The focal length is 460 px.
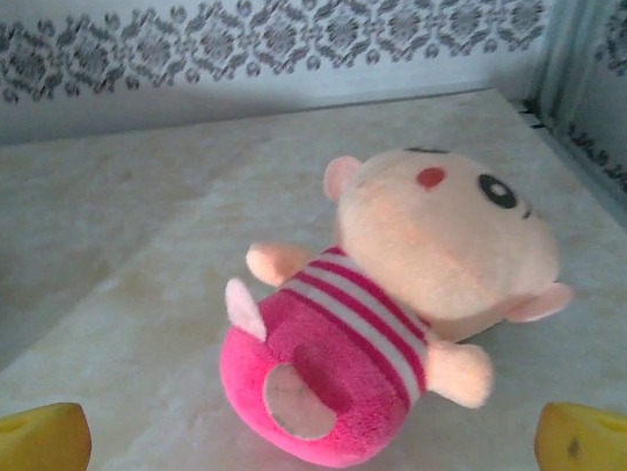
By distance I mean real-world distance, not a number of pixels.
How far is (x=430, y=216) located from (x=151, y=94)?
14.05 inches

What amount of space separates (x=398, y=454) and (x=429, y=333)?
0.210 feet

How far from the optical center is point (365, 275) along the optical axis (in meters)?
0.20

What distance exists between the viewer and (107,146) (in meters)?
0.44

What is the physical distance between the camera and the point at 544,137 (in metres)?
0.43

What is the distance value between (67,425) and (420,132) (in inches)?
15.57

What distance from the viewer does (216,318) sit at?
280 millimetres

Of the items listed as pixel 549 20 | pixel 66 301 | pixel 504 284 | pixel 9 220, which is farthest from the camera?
pixel 549 20

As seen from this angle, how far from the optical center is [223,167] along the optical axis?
403 mm

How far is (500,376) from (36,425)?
223 millimetres

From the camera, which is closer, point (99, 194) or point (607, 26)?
point (99, 194)

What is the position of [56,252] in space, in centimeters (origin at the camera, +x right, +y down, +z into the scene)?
(-19.0, 1.2, 33.3)

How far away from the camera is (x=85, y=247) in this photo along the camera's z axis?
0.34 metres

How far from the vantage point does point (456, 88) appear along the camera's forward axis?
0.49 meters

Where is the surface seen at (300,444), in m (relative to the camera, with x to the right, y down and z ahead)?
(-0.005, 0.083, 0.177)

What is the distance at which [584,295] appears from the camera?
27.7 cm

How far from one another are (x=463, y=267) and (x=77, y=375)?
8.58 inches

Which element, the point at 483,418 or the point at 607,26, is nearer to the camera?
the point at 483,418

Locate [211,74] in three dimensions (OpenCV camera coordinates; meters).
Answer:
(-0.100, -0.158, 0.453)

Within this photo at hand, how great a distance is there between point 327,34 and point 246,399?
14.46 inches

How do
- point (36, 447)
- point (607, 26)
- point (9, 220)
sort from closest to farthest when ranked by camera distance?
point (36, 447) → point (9, 220) → point (607, 26)

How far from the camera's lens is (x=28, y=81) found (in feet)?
1.43

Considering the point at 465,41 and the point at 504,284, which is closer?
the point at 504,284
